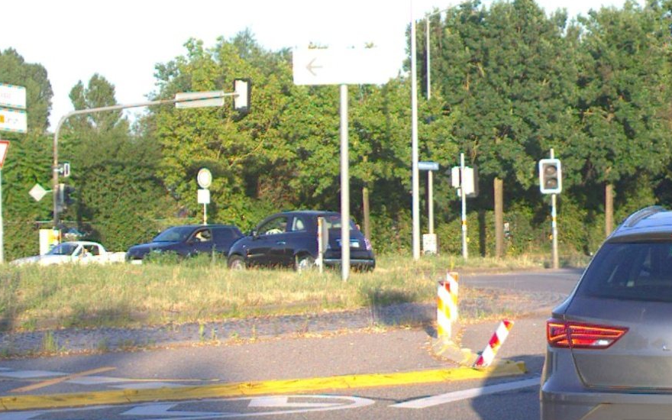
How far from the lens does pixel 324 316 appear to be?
27.1 meters

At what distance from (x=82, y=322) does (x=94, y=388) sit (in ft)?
21.1

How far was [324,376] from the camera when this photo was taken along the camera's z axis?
1907 cm

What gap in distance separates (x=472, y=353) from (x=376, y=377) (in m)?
3.23

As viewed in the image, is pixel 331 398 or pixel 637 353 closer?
pixel 637 353

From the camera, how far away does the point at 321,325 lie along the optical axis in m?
25.4

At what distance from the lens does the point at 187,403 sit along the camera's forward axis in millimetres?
17778

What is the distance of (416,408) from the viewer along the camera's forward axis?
1770 cm

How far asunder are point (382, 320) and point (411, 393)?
8.13m

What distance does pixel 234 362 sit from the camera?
70.8 feet

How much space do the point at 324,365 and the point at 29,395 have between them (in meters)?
4.28

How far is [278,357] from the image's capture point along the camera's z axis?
22.2 meters

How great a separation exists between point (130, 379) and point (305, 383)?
1583 mm

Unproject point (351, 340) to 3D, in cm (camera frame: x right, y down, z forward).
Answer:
(14, 120, 2423)

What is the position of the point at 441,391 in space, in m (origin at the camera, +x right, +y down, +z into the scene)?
(0.75, 1.30, 18.78)

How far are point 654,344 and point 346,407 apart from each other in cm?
610

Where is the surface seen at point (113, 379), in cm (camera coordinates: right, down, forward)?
(-168, 127, 1975)

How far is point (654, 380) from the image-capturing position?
11.7 meters

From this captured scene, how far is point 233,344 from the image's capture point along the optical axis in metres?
23.5
